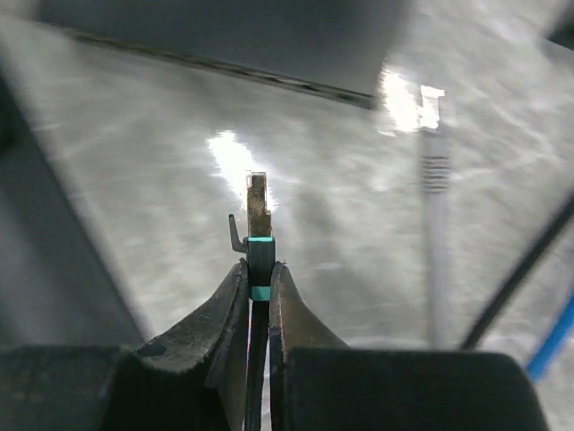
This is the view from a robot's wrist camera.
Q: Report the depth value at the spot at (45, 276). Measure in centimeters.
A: Close to 21.1 cm.
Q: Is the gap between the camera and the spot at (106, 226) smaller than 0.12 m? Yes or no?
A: No
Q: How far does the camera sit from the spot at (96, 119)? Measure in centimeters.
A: Approximately 20.4 cm.
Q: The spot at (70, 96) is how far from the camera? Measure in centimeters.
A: Depth: 20.6 cm.
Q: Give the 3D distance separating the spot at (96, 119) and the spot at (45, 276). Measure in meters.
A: I'd say 0.085 m.
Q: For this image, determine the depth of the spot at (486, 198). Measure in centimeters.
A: Roughly 17.6 cm.
